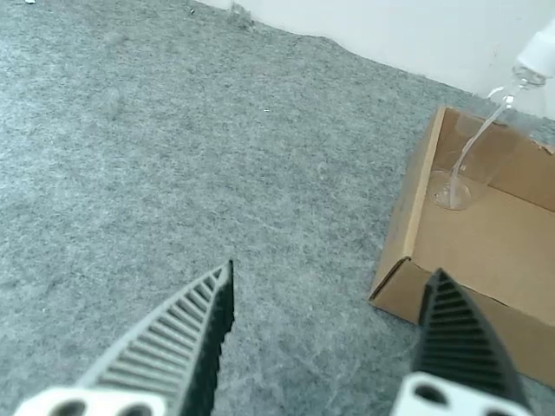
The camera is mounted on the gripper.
distance from camera to the spot at (293,81): 0.448 m
the spot at (513,333)/the spot at (121,157) farther from lens: the spot at (121,157)
the spot at (7,308) depth estimate: 0.228 m
which farther the spot at (421,219) vs the spot at (450,341): the spot at (421,219)
the spot at (121,157) / the spot at (7,308) distance: 0.144 m
the spot at (513,333) → the spot at (293,81) length: 0.334 m
depth at the spot at (311,320): 0.252 m
point-to-point distance the spot at (421,219)–the spot at (311,320): 0.138 m
